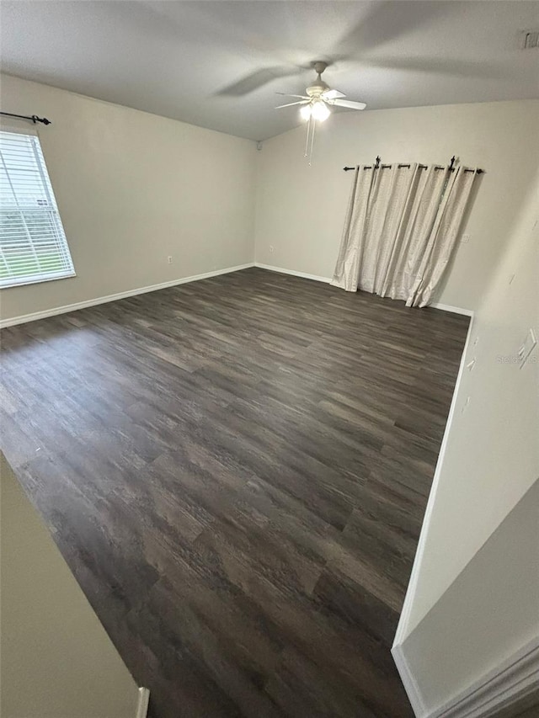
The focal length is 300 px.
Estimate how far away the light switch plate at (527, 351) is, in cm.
92.5
